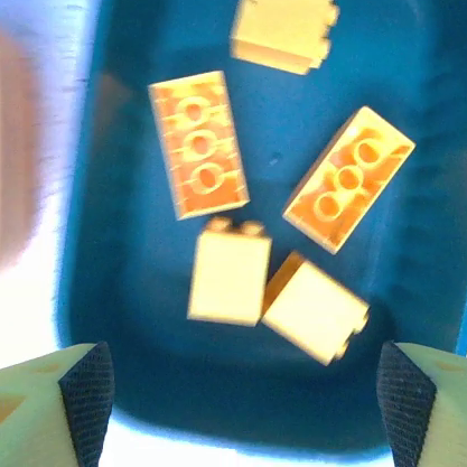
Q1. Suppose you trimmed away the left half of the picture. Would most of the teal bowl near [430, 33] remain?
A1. yes

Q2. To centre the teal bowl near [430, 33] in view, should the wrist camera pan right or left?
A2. right

